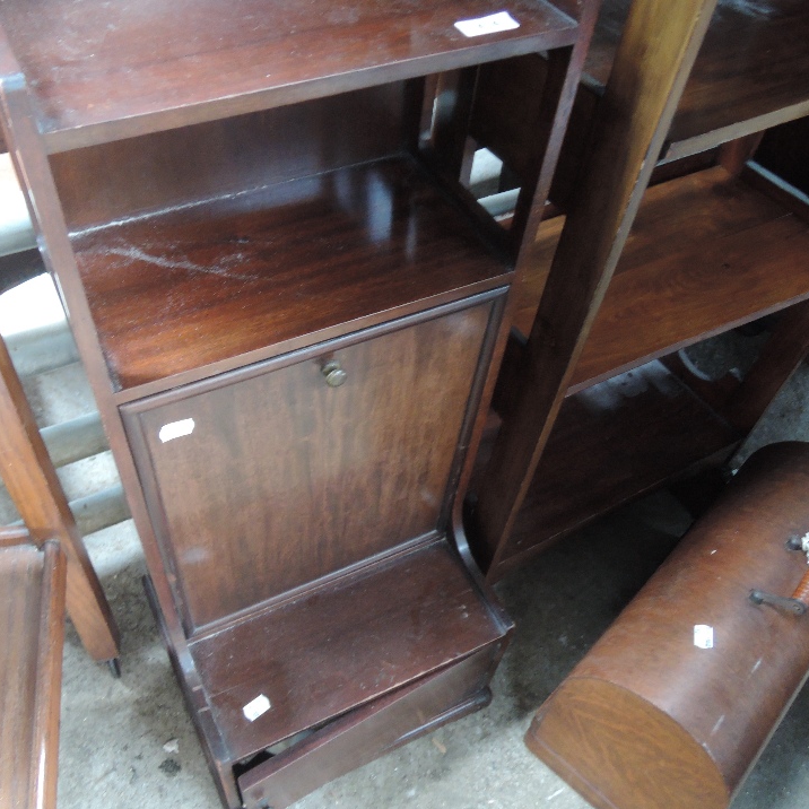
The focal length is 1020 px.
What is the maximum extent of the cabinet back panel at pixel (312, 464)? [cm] 43.8 cm
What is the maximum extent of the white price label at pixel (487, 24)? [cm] 4.9 cm
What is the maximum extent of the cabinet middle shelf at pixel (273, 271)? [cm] 37.9 cm
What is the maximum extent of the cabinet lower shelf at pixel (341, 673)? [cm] 40.2 cm
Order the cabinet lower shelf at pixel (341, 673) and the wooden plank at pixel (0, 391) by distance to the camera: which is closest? The wooden plank
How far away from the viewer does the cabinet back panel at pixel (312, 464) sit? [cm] 110.1 cm
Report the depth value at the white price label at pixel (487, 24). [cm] 83.3 cm
